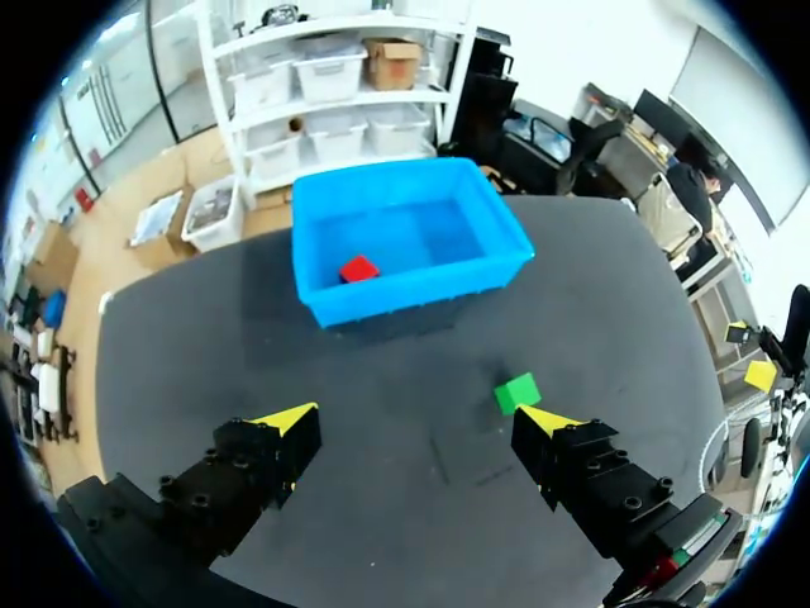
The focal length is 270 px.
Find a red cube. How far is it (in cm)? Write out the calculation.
Position in the image: (361, 269)
Endpoints: (340, 272), (373, 265)
Span in pixels = sqrt((373 - 340)**2 + (272 - 265)**2) = 34 px
Actual span ~ 3.4 cm
Distance from the camera = focal length * actual span / span in pixels = 270 * 3.4 / 34 = 27.0 cm
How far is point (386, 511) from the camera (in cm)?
19.0
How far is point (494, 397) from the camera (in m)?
0.253
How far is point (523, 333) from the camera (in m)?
0.289
